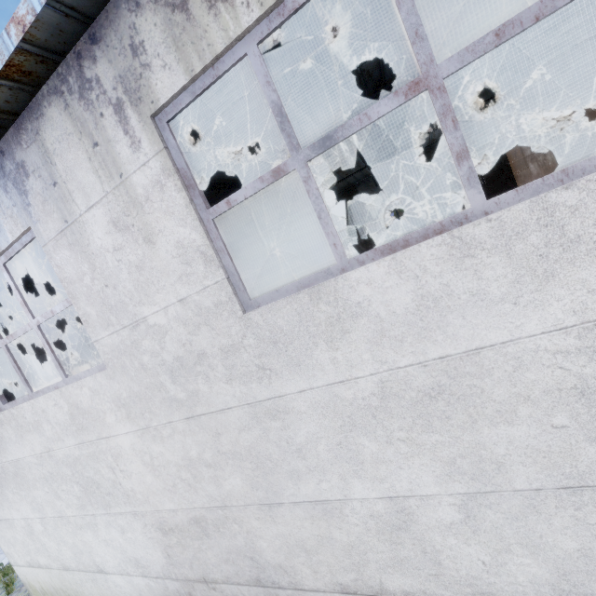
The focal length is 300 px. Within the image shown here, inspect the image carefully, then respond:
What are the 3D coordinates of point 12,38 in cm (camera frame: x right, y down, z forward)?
(-254, -231, 266)

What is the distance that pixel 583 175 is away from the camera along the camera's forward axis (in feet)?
6.39

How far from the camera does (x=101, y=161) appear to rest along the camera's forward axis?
3.18m

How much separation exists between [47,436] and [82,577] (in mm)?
3527

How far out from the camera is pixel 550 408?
2316 millimetres

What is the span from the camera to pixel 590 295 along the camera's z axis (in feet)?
6.72

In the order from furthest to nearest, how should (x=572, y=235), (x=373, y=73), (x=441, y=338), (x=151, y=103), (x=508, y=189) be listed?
(x=508, y=189), (x=373, y=73), (x=151, y=103), (x=441, y=338), (x=572, y=235)

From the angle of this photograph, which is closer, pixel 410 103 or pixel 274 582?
pixel 274 582

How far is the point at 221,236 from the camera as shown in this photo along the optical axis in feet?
9.92

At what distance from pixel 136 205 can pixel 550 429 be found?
4.31 m

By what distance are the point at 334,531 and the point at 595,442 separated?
2679 mm

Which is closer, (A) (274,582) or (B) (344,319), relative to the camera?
(B) (344,319)

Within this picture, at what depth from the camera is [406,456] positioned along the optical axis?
2.85m

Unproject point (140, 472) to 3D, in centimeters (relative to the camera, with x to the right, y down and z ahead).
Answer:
(-235, 260, 443)

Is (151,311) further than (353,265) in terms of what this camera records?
Yes

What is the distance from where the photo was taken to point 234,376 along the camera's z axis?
3.33 m

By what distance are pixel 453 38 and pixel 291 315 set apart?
9.35m

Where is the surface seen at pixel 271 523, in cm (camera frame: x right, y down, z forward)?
(-33, 284, 375)

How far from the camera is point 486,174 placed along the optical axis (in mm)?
15281

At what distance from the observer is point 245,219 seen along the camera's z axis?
52.4ft

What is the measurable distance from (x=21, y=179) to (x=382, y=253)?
4.41 metres

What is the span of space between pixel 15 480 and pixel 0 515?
1784 mm

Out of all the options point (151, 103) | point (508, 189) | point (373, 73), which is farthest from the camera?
point (508, 189)
